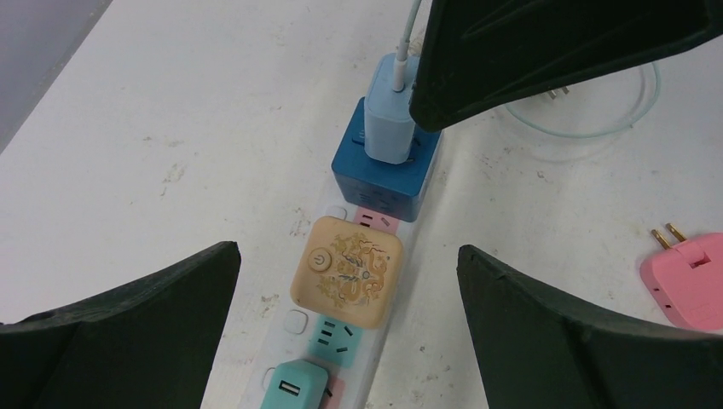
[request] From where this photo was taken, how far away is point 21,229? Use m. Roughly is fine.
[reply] Roughly 0.36m from the viewpoint.
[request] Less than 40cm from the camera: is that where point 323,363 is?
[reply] yes
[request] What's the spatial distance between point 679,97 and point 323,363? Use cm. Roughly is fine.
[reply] Around 36cm.
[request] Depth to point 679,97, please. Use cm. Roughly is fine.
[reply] 31cm, roughly.
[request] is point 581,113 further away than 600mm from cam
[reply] no
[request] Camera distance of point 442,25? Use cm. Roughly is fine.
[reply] Roughly 10cm from the viewpoint.
